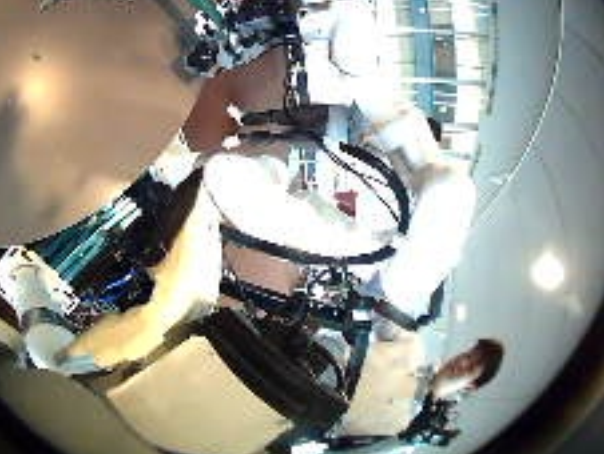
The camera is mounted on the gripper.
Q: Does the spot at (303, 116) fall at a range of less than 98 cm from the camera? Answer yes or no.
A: No.
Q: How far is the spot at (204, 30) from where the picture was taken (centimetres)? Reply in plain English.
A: The camera is separated from the spot at (204, 30) by 23.5 cm.
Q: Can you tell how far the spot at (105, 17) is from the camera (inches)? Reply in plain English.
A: The spot at (105, 17) lies at roughly 3.8 in from the camera.
